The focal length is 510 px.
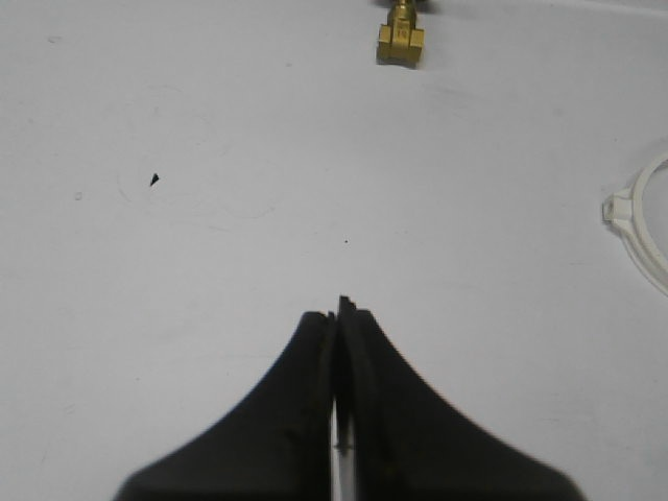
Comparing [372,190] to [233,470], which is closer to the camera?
[233,470]

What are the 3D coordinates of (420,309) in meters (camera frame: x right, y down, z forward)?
(0.056, 0.054, 0.334)

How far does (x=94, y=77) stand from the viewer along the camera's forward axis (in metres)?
0.394

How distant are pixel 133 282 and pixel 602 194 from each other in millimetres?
332

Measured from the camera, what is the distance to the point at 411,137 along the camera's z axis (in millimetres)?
387

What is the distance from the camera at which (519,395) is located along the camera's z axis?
31.5 centimetres

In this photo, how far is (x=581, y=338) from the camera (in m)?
0.330

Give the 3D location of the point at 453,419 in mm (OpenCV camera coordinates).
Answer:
(17, 28, 75)

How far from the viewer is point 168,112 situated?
38.5cm

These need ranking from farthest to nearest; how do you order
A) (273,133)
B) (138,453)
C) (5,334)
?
(273,133)
(5,334)
(138,453)

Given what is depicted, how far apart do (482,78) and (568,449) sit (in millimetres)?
272

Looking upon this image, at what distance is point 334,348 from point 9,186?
33.7 cm

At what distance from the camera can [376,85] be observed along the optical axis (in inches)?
15.90

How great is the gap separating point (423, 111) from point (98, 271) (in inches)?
10.19

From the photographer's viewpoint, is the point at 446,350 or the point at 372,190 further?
the point at 372,190

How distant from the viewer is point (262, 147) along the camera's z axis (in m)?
0.377

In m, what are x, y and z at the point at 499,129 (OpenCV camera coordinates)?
(0.125, -0.074, 0.392)

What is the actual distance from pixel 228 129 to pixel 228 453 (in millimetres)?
339

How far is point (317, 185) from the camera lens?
36.7cm

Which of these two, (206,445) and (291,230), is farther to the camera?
(291,230)

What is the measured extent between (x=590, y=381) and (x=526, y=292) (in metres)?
0.064

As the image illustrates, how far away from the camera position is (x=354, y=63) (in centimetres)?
41.2

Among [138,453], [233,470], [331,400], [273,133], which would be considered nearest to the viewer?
[233,470]
